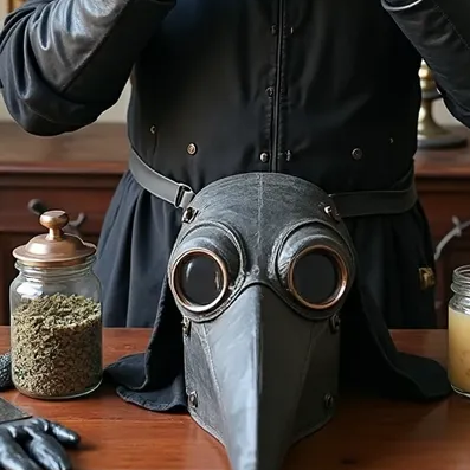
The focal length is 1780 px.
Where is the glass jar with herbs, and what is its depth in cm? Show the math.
Position in the image: (55, 315)
Edge pixels: (55, 211), (57, 398)
Size in pixels = sqrt((57 - 55)^2 + (398 - 211)^2) = 187 px
Physical size ≈ 18.2 cm
Distance = focal length * physical size / size in pixels = 1780 * 18.2 / 187 = 173.2 cm
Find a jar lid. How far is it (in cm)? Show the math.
Position in the image: (55, 245)
Edge pixels: (13, 250), (91, 243)
Size in pixels = sqrt((91 - 13)^2 + (250 - 243)^2) = 78 px
Physical size ≈ 7.6 cm
Distance = focal length * physical size / size in pixels = 1780 * 7.6 / 78 = 173.4 cm
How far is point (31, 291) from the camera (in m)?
1.738
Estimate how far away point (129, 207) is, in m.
2.173
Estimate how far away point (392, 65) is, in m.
2.097
